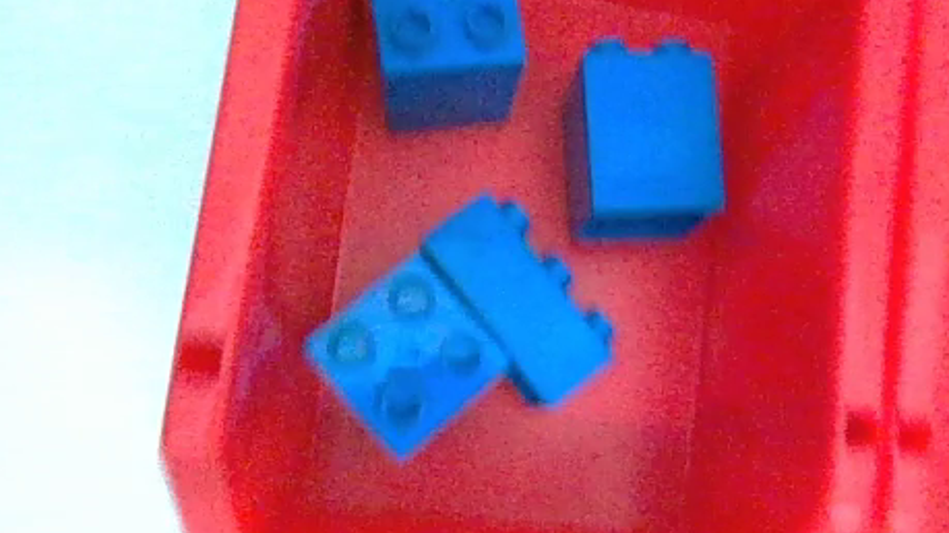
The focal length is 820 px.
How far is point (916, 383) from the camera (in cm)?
14.6
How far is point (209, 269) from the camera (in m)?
0.129
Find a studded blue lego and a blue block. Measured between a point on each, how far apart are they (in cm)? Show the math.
Studded blue lego: pixel (445, 9), depth ≈ 17.8 cm
Blue block: pixel (641, 108), depth ≈ 18.8 cm
Gap in the image plane ≈ 4.8 cm
Depth gap = 18.8 − 17.8 = 1.0 cm
Distance = √(gap in the image plane² + depth gap²) = √(4.8² + 1.0²) = 4.9 cm
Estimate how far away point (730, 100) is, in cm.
21.8
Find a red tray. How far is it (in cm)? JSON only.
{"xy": [914, 397], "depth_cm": 14.6}
